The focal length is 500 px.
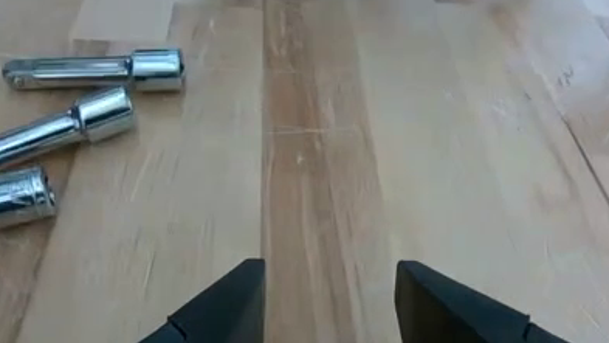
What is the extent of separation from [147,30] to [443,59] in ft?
0.456

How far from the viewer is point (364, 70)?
231mm

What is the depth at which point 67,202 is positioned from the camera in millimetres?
168

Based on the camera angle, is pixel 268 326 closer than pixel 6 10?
Yes

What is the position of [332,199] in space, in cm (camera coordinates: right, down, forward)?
(1.0, 1.0, 18.2)

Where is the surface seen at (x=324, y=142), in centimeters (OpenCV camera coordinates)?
(0.8, -1.1, 19.9)

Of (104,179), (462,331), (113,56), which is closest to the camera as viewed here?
(462,331)

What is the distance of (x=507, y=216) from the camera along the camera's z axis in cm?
18.6

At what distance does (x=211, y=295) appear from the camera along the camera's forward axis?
83mm

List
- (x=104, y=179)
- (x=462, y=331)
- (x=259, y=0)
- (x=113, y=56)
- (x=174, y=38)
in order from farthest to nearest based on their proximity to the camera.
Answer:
(x=259, y=0), (x=174, y=38), (x=113, y=56), (x=104, y=179), (x=462, y=331)

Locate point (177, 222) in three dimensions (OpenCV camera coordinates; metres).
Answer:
(-0.043, 0.017, 0.168)

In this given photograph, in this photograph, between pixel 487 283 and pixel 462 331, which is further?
pixel 487 283

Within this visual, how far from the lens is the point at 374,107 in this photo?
0.215m

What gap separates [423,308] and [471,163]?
126 mm

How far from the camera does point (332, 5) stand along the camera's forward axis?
0.855 ft

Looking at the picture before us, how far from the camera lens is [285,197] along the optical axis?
0.590 ft

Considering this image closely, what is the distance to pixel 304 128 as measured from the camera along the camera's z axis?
0.203 metres

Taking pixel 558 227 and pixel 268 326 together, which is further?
pixel 558 227

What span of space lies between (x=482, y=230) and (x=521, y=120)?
0.215ft

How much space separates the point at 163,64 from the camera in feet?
0.657

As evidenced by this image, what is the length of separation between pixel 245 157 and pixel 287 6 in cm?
10.2

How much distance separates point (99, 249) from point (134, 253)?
0.037 feet

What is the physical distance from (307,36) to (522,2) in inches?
5.04
